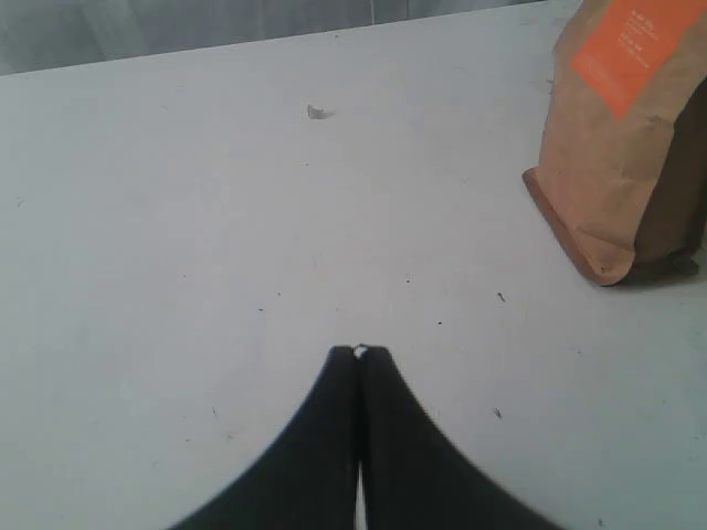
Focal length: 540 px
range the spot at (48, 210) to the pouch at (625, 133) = 416 millimetres
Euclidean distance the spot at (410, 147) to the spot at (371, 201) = 79 millimetres
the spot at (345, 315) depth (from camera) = 322 millimetres
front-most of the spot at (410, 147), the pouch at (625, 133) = the pouch at (625, 133)
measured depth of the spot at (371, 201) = 404 millimetres
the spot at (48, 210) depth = 440 millimetres
